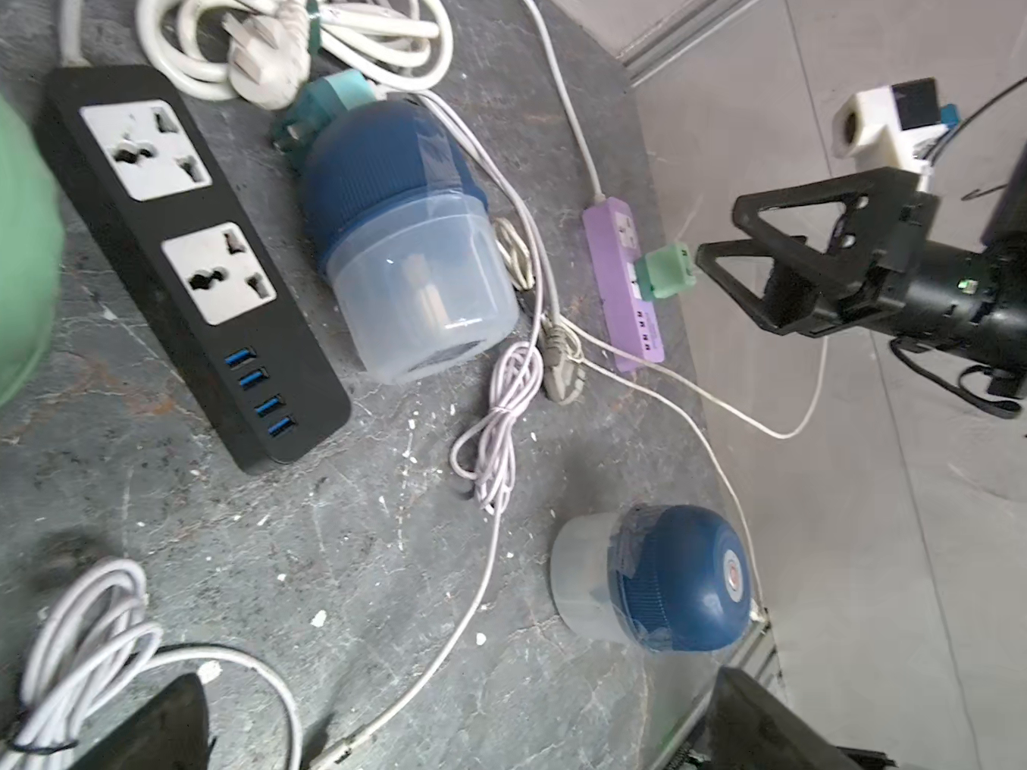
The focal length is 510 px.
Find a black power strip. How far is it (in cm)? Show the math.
Pixel: (116, 131)
Edges: (129, 291), (251, 223)
Size in the image = sqrt((251 - 129)^2 + (291 - 223)^2) = 140 px
True size ≈ 5.5 cm
Depth = focal length * true size / size in the image = 510 * 5.5 / 140 = 20.0 cm
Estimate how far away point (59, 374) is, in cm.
18.8
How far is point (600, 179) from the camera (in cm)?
55.7
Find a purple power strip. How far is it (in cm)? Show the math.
Pixel: (611, 233)
Edges: (603, 202), (639, 356)
Size in the image = sqrt((639 - 603)^2 + (356 - 202)^2) = 158 px
True size ≈ 14.4 cm
Depth = focal length * true size / size in the image = 510 * 14.4 / 158 = 46.5 cm
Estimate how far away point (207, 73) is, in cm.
23.9
